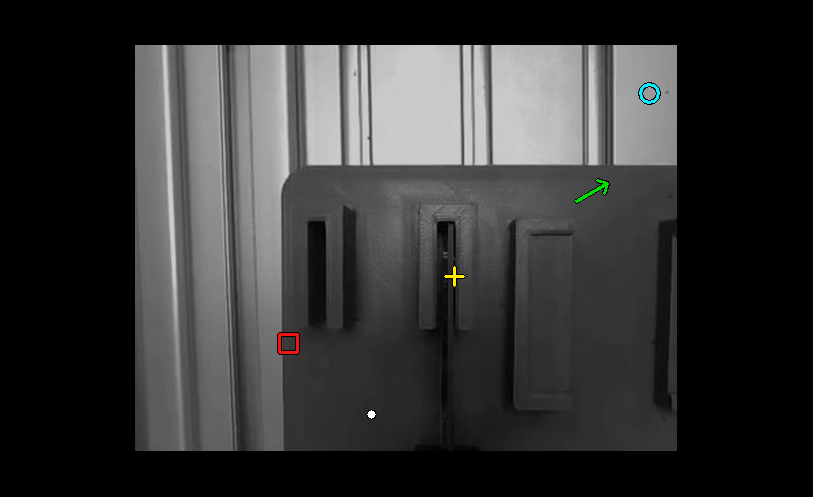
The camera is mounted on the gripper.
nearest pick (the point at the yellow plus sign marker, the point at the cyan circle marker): The point at the yellow plus sign marker.
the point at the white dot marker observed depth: 0.169 m.
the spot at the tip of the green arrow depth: 0.170 m.
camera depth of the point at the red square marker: 0.173 m.
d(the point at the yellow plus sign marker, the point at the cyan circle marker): 0.092 m.
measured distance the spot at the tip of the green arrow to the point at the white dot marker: 0.105 m.
